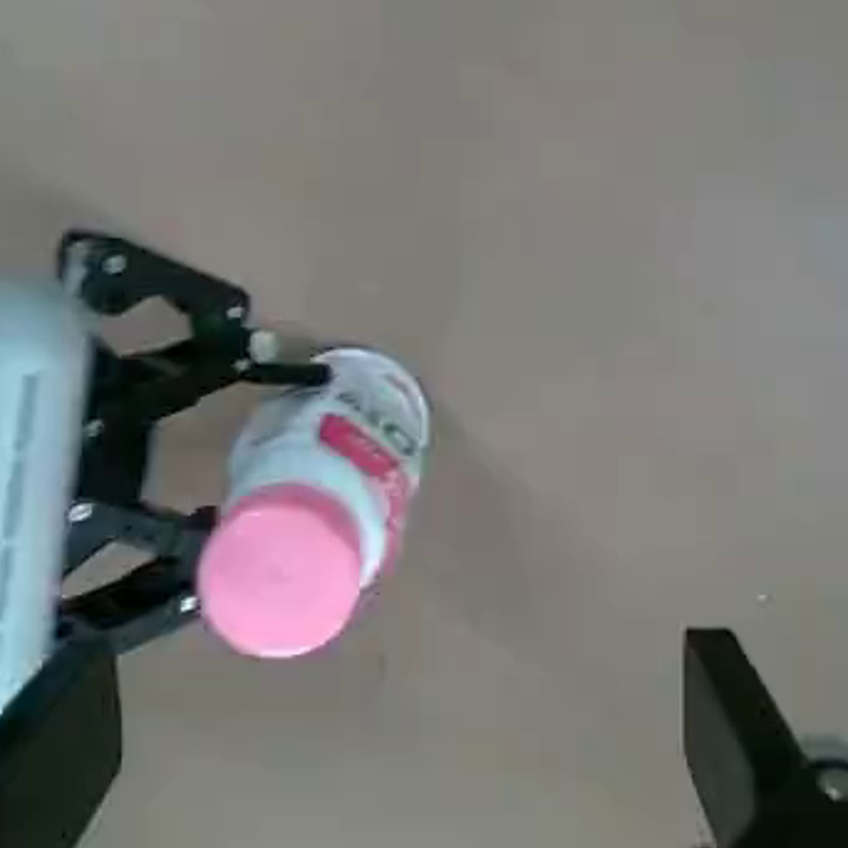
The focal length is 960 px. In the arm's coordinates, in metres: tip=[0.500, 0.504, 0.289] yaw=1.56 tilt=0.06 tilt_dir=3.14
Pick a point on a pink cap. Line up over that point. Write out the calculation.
Pink cap: at (278, 559)
Where the gripper would land: (445, 391)
Error right in the picture ≈ -0.035 m
Error up in the picture ≈ -0.009 m
Picture right, in the arm's axes = (cos(yaw), sin(yaw)) = (cos(1.56), sin(1.56)) = (0.011, 1.000)
Picture up, in the arm's axes = (-sin(yaw), cos(yaw)) = (-1.000, 0.011)
Move = error right × picture right + error up × picture up = -0.035 × (0.011, 1.000) + (-0.009) × (-1.000, 0.011) = (0.009, -0.035) m
Goal = tip + move = (0.500, 0.504) + (0.009, -0.035) = (0.509, 0.469) m
Length of the move = √(0.009² + (-0.035)²) = 0.036 m
Lined up already (within 0.02 m)? 0.036 ≥ 0.02, so no
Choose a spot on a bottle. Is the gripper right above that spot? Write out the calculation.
Bottle: at (328, 459)
Where the gripper would land: (445, 391)
Error right in the picture ≈ -0.028 m
Error up in the picture ≈ 0.006 m, after correcting for the viewing angle (in raw pixels, the point is below the landing spot)
Picture right, in the arm's axes = (cos(yaw), sin(yaw)) = (cos(1.56), sin(1.56)) = (0.011, 1.000)
Picture up, in the arm's axes = (-sin(yaw), cos(yaw)) = (-1.000, 0.011)
Move = error right × picture right + error up × picture up = -0.028 × (0.011, 1.000) + 0.006 × (-1.000, 0.011) = (-0.006, -0.028) m
Goal = tip + move = (0.500, 0.504) + (-0.006, -0.028) = (0.494, 0.476) m
Length of the move = √((-0.006)² + (-0.028)²) = 0.029 m
Lined up (within 0.02 m)? 0.029 ≥ 0.02, so no
